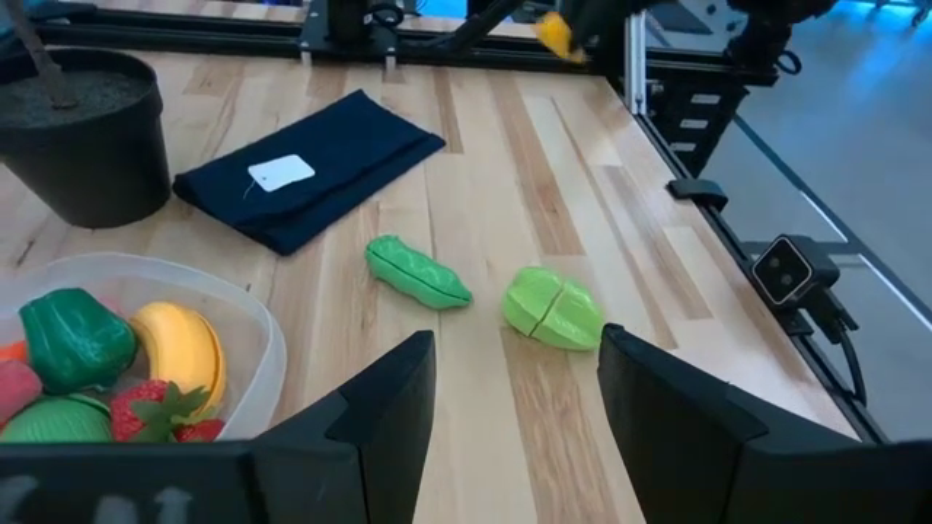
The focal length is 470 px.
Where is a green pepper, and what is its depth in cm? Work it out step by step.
Position in the image: (73, 338)
Edges: (71, 289), (89, 388)
Apparent size = √((89 - 71)² + (388 - 289)²) = 101 px
True size ≈ 5.5 cm
Distance from the camera = focal length · true size / apparent size = 470 · 5.5 / 101 = 25.6 cm
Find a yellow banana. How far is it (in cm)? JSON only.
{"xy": [179, 350], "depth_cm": 26.3}
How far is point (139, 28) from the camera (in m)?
0.60
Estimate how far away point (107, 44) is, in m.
0.58
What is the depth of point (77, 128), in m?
0.30
